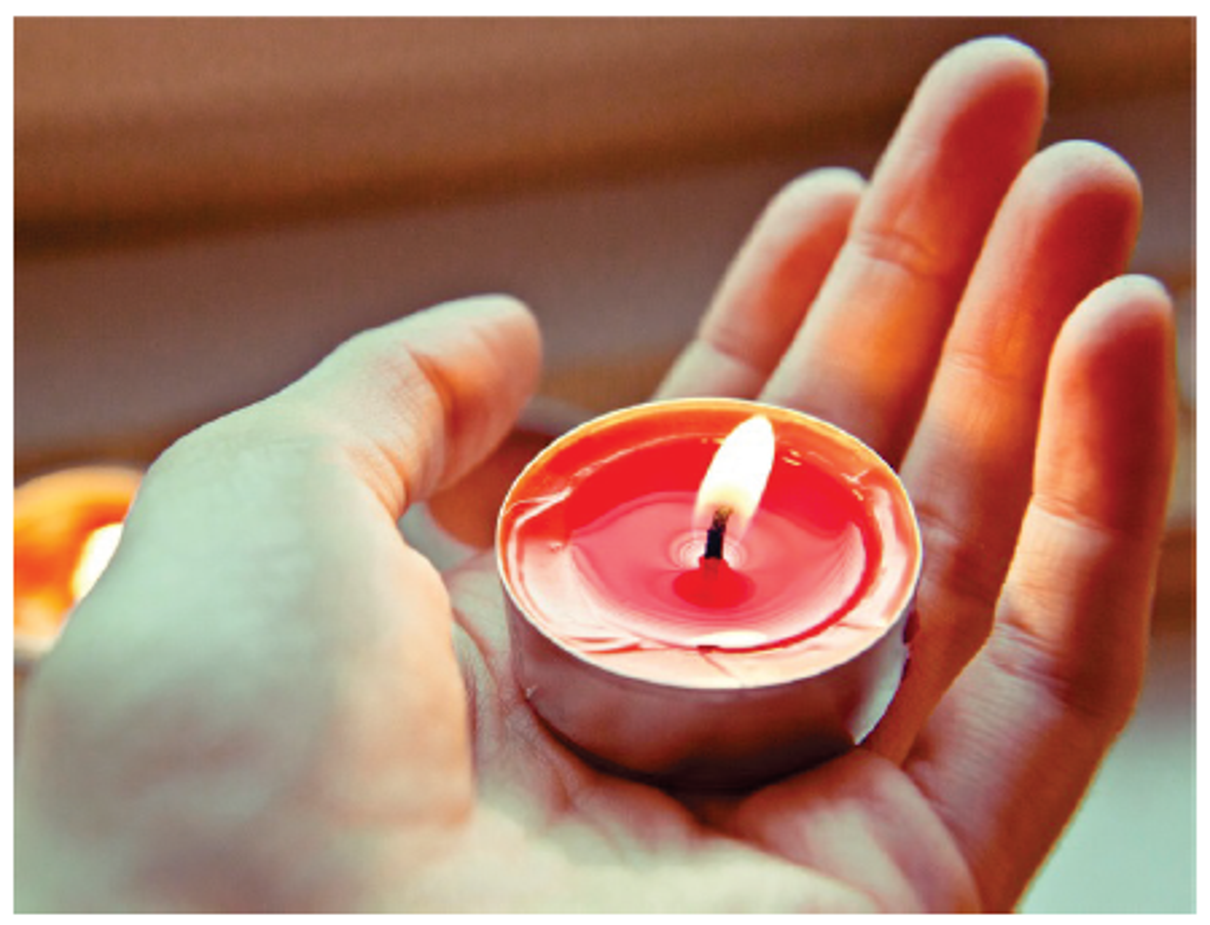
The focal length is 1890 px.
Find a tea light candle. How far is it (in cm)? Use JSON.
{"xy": [708, 592], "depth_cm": 17.4}
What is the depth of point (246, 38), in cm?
22.8
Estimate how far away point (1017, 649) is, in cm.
18.4
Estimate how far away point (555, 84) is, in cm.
24.0
